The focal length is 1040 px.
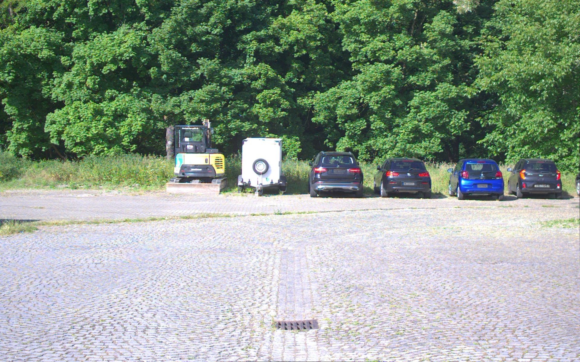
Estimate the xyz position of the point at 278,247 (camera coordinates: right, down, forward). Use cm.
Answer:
(-16, 124, 1823)

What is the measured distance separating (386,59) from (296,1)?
6095 mm

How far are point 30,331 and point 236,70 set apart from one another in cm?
4075

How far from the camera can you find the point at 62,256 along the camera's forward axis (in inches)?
644

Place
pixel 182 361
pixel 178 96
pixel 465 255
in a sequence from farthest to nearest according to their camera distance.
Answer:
pixel 178 96 → pixel 465 255 → pixel 182 361

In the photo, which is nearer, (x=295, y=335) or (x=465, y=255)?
(x=295, y=335)

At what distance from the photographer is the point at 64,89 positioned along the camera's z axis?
49.8 m

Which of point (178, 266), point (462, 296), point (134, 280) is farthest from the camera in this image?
point (178, 266)

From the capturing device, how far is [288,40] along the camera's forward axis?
57.6 metres

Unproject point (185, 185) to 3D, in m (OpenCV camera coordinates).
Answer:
(-3.80, 0.29, 38.16)

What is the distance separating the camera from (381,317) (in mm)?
10529

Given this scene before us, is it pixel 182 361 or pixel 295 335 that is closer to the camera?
pixel 182 361

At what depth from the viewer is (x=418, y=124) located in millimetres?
49094

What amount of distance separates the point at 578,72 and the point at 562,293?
33324 mm

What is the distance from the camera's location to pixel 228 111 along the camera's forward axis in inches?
1929

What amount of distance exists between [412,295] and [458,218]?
49.0 feet

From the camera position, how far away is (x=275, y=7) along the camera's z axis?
5102cm

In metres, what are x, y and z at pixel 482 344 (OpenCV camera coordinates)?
(1.66, 1.42, 8.84)

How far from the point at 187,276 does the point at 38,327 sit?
4353mm

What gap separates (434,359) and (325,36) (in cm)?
4185

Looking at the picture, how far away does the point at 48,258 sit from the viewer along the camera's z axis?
52.6ft

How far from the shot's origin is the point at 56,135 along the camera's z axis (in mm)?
50074

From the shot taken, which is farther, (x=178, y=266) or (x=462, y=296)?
(x=178, y=266)
